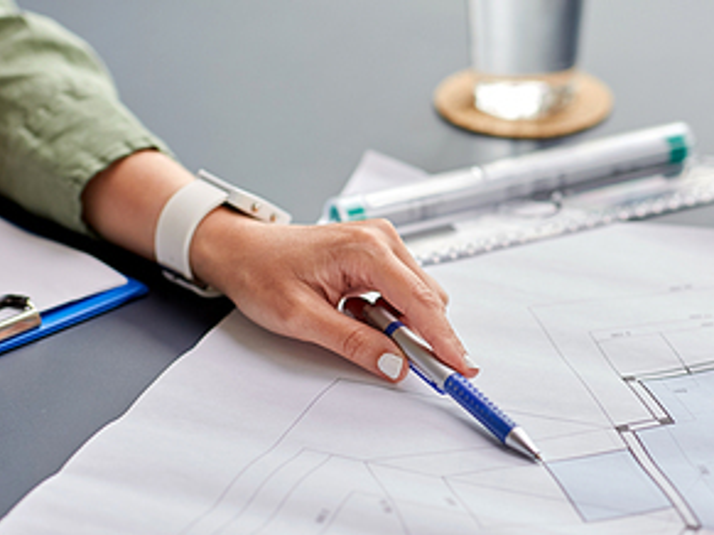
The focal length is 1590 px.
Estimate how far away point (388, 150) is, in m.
0.93
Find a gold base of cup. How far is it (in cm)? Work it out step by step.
Position in the image: (545, 126)
Opposite edges: (435, 106), (612, 109)
Size in the image = sqrt((612 - 435)**2 + (109 - 106)**2) = 177 px
Actual size ~ 10.8 cm
Distance from the camera = focal length * actual size / size in the image = 1590 * 10.8 / 177 = 97.0 cm
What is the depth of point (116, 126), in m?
0.85
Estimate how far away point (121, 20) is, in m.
1.08
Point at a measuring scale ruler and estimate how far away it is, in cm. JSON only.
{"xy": [604, 204], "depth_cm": 87.5}
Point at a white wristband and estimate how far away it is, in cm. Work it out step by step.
Position in the image: (192, 217)
Opposite edges: (158, 261), (241, 190)
Size in the image = sqrt((241 - 158)**2 + (261 - 190)**2) = 109 px
Actual size ~ 5.6 cm
Distance from the camera = focal length * actual size / size in the image = 1590 * 5.6 / 109 = 81.7 cm
